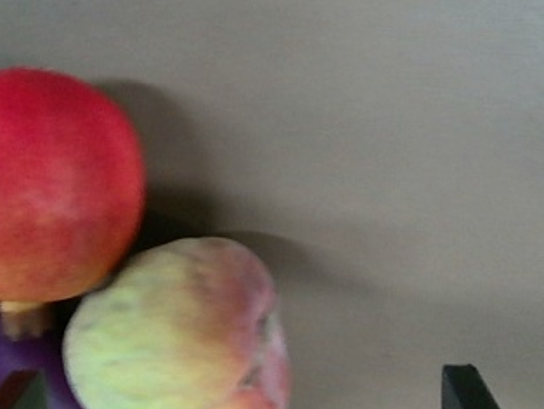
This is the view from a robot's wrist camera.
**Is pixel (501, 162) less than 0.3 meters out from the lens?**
Yep

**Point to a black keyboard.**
No black keyboard in view, so I can't say.

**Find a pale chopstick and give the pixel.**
I don't see the pale chopstick anywhere in the frame.

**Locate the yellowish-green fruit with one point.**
(179, 350)

